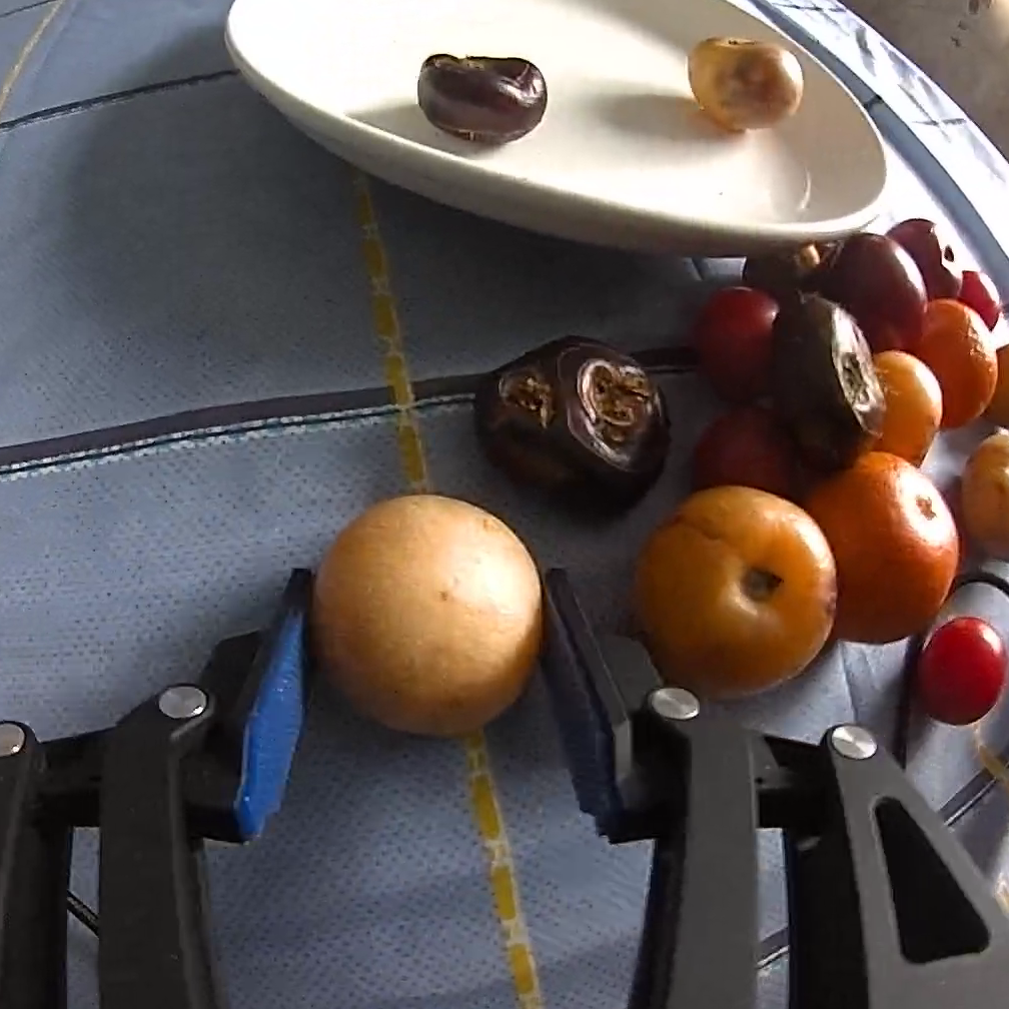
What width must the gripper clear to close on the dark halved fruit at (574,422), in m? 0.045 m
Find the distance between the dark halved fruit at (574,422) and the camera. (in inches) 5.0 in
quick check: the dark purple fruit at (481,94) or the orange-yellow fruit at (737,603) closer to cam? the orange-yellow fruit
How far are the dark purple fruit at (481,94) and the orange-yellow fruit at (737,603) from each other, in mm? 148 mm
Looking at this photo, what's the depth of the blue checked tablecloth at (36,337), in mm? 150 mm
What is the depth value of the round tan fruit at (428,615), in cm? 9.7 cm
